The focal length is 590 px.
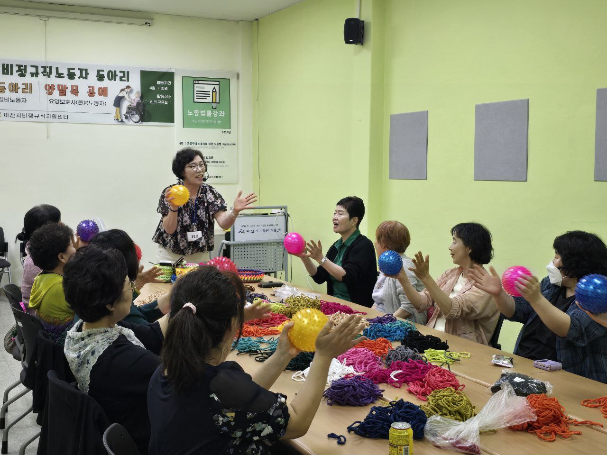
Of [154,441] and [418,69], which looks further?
[418,69]

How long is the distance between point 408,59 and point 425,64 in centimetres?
24

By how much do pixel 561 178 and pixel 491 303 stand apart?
1396 mm

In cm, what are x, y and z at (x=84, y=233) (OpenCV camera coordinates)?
(-162, 4, 433)

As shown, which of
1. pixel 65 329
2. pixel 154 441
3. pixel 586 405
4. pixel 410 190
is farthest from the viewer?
pixel 410 190

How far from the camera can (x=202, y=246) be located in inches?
179

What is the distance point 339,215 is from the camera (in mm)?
4230

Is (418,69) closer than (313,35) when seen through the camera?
Yes

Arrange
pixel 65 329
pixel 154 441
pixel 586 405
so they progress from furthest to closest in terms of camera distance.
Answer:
pixel 65 329, pixel 586 405, pixel 154 441

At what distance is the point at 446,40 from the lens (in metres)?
4.86

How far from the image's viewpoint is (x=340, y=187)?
614 cm

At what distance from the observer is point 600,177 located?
374 centimetres

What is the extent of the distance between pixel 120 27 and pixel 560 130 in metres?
5.27

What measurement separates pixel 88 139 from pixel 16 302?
415 cm

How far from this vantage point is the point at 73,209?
695cm

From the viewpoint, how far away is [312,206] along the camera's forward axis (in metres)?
6.69

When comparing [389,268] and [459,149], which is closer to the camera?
[389,268]

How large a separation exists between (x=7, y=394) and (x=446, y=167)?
366 cm

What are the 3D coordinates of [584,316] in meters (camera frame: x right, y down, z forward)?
(1.19, 0.38, 2.49)

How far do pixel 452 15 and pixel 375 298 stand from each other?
250 centimetres

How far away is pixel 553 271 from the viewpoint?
2.76 m

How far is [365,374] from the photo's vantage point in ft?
7.99

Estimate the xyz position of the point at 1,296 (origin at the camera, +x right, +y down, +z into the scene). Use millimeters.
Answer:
(-3588, 820, 6961)
